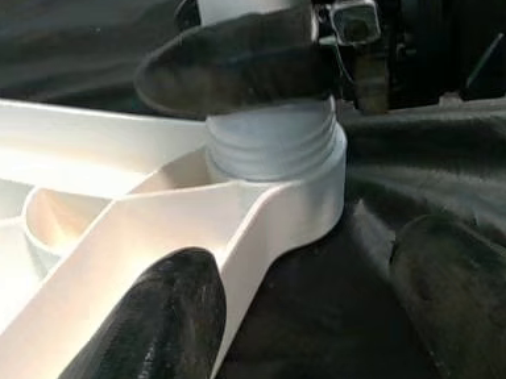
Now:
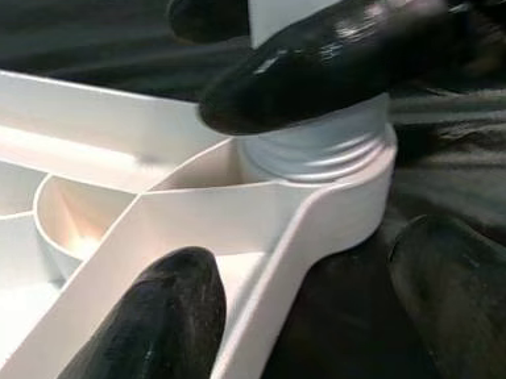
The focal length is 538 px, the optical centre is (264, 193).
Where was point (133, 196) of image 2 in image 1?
[109, 201]
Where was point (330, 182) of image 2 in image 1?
[285, 179]
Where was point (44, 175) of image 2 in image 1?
[31, 187]
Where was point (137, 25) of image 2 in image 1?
[123, 53]
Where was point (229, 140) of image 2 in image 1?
[197, 148]
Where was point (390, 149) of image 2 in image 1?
[340, 148]
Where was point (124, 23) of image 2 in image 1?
[111, 51]
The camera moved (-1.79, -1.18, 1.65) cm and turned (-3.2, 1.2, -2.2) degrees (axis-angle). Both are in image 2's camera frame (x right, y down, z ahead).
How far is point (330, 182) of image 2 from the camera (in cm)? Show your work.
In image 1: (285, 179)
Lens distortion: small
Without the rotation = (285, 179) rotated by (3.2, -1.2, 2.2) degrees = (275, 149)
Parallax in x = 275 − 330 = -55 px
Pixels from centre = 275 − 264 = 11 px
Depth = (focal length × move right − pixels from centre × move ahead) ÷ parallax = (538 × (-1.79) − 11 × 1.65) ÷ (-55) = (-963.02 − 18.15) ÷ (-55) = -981.17 ÷ (-55) = 17.8 cm
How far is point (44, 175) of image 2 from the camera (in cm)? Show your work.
In image 1: (31, 187)
Lens distortion: small
Without the rotation = (31, 187) rotated by (3.2, -1.2, 2.2) degrees = (18, 147)
Parallax in y = 147 − 175 = -28 px
Pixels from centre = 147 − 193 = -46 px
Depth = (focal length × move down − pixels from centre × move ahead) ÷ parallax = (538 × (-1.18) − (-46) × 1.65) ÷ (-28) = (-634.84 − (-75.9)) ÷ (-28) = -558.94 ÷ (-28) = 20.0 cm
